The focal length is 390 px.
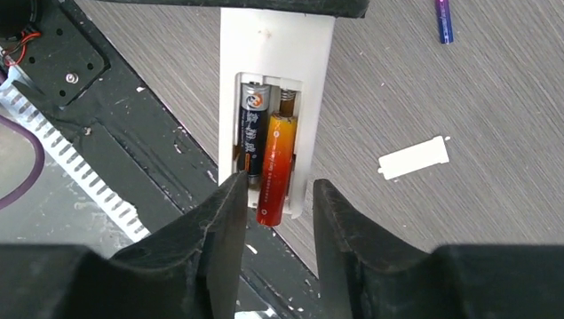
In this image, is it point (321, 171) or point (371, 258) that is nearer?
point (371, 258)

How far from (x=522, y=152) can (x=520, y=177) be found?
0.025 m

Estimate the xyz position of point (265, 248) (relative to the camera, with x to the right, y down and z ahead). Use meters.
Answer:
(-0.017, 0.092, 0.406)

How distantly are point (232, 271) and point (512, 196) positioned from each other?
1.159ft

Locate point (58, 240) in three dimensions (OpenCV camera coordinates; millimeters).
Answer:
(-242, 87, 420)

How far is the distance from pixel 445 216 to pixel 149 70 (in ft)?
1.052

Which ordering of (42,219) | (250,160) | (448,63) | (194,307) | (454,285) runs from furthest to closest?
1. (42,219)
2. (448,63)
3. (250,160)
4. (194,307)
5. (454,285)

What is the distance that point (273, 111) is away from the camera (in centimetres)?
13.7

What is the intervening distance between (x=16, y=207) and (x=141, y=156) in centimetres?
15.5

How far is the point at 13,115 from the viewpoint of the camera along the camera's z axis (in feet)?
1.252

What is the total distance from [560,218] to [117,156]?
1.451 feet

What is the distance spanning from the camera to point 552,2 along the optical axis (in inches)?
12.40

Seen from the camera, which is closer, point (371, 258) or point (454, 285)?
point (454, 285)

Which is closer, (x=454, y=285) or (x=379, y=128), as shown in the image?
(x=454, y=285)

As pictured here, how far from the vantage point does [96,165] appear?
390mm

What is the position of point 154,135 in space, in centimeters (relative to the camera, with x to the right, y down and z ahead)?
(-12.5, -2.4, 37.7)

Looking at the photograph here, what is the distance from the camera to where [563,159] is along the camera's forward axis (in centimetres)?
35.5

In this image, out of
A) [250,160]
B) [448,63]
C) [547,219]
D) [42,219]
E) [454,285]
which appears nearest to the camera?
[454,285]

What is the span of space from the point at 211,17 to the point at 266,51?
24.5 centimetres

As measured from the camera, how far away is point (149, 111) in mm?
370

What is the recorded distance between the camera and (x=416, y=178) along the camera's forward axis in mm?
372

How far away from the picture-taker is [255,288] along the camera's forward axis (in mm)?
420

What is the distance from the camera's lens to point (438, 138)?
0.357 metres
